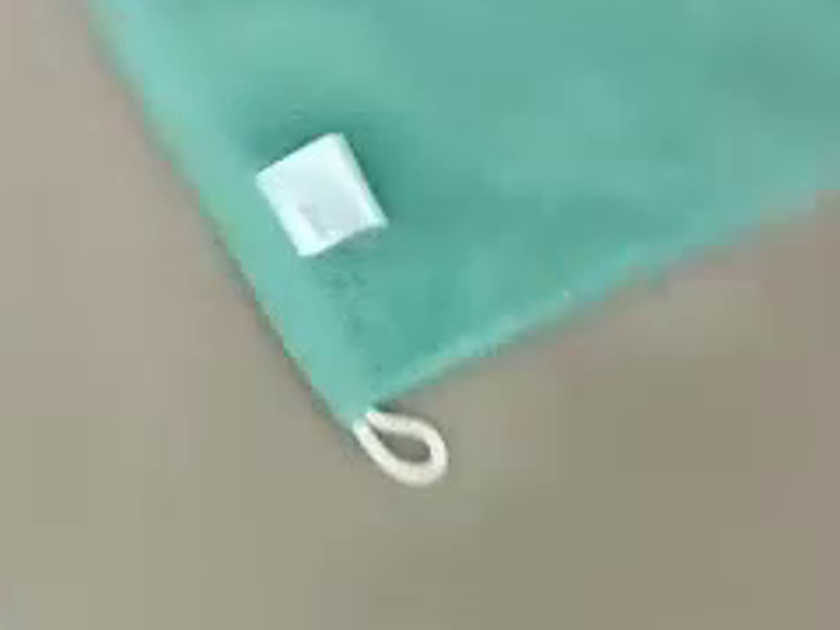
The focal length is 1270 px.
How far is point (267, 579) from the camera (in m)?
0.425
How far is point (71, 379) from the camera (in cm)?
40.2
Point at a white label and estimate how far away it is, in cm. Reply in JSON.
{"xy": [316, 194], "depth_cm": 39.1}
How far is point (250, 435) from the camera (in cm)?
41.2
